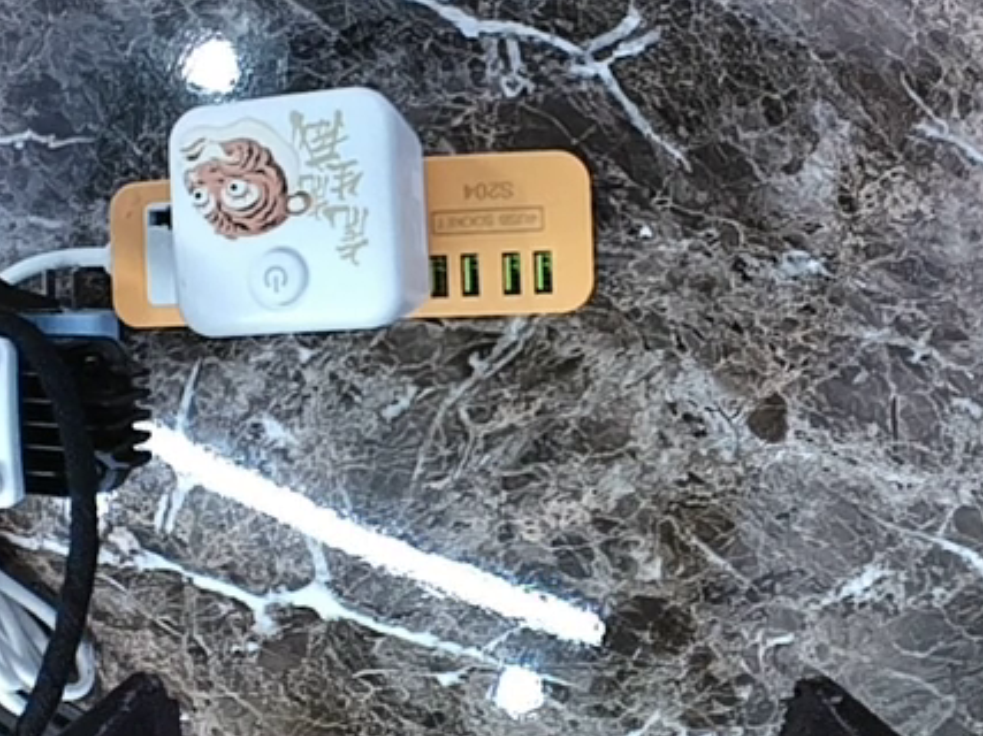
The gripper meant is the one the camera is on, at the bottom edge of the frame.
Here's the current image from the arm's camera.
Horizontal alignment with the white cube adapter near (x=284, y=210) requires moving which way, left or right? left
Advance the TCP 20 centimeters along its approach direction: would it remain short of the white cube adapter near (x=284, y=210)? no
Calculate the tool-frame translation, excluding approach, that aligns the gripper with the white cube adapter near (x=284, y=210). 4.6 centimeters left / 3.5 centimeters up
